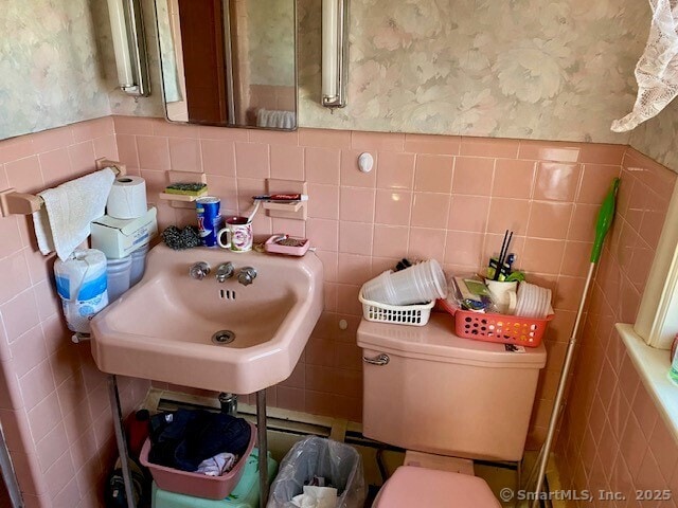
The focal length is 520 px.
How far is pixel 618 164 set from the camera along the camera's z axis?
4.39 ft

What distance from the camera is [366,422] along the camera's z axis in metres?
1.55

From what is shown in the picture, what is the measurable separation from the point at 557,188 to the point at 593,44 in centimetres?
36

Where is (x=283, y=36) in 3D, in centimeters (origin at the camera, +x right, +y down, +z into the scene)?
(-15, -57, 138)

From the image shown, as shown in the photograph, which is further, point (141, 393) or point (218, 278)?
point (141, 393)

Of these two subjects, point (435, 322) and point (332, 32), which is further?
point (435, 322)

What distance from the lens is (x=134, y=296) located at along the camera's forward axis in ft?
4.77

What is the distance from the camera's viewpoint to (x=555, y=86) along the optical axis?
129 centimetres

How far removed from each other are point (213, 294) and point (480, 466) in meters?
1.02

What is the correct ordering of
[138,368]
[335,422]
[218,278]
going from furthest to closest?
1. [335,422]
2. [218,278]
3. [138,368]

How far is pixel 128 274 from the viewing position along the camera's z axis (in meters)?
1.58

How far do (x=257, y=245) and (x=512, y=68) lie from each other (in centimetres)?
87

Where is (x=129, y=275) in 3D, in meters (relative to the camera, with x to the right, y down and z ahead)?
(-0.64, 0.07, 1.59)

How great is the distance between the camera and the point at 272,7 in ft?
4.46

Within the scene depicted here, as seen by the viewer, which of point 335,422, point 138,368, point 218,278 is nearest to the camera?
point 138,368

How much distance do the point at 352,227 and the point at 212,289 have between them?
1.51 feet

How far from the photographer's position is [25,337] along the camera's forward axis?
1.31 m

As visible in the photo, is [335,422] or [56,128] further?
[335,422]

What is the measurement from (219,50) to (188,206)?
0.48m

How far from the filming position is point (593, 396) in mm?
1386

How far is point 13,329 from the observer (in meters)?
1.27

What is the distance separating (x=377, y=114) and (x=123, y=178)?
0.78 meters

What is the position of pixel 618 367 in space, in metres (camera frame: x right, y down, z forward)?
(0.66, 0.27, 1.24)
